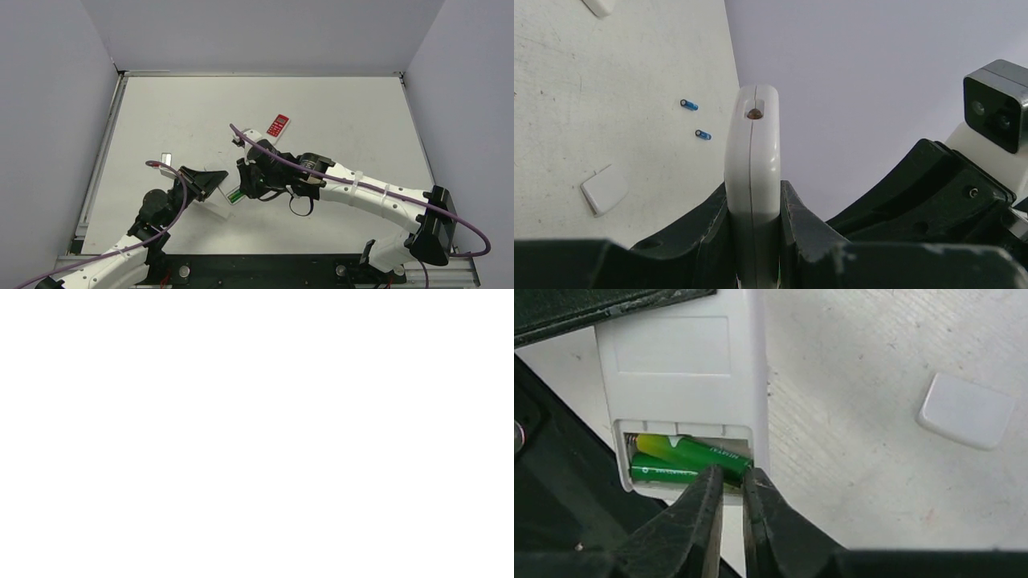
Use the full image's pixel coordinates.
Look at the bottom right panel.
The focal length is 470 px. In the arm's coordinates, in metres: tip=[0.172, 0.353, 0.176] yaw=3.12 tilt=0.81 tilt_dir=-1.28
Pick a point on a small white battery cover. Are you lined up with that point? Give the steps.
Small white battery cover: pixel (967, 410)
Spot straight below the gripper: (737, 472)
Gap right in the image ≈ 0.093 m
Gap up in the image ≈ 0.009 m
Image right, in the arm's axes = (cos(yaw), sin(yaw)) = (cos(3.12), sin(3.12)) = (-1.000, 0.022)
Image up, in the arm's axes = (-sin(yaw), cos(yaw)) = (-0.022, -1.000)
Move = gap right × image right + gap up × image up = 0.093 × (-1.000, 0.022) + 0.009 × (-0.022, -1.000) = (-0.093, -0.007) m
Goal = tip + move = (0.172, 0.353) + (-0.093, -0.007) = (0.079, 0.346) m
Length of the move = √((-0.093)² + (-0.007)²) = 0.093 m
Lined up (within 0.02 m)? 0.093 ≥ 0.02, so no
